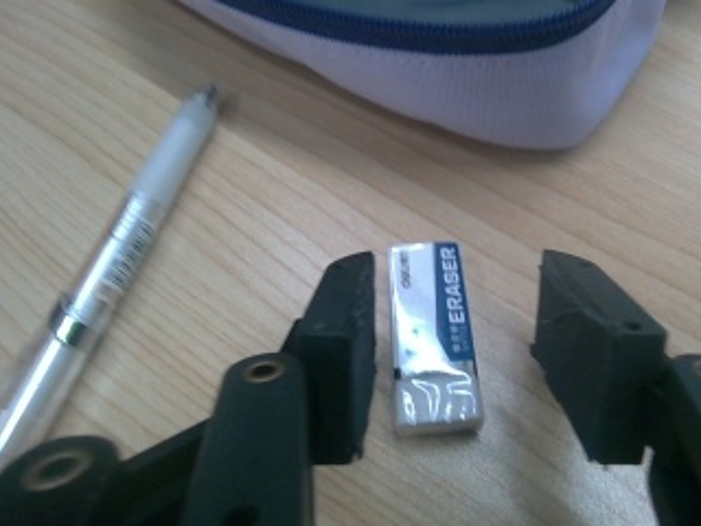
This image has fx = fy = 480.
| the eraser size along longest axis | 43 millimetres. |
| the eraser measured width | 17 millimetres. |
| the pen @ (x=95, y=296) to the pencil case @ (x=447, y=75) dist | 101 millimetres. |
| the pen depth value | 113 millimetres. |
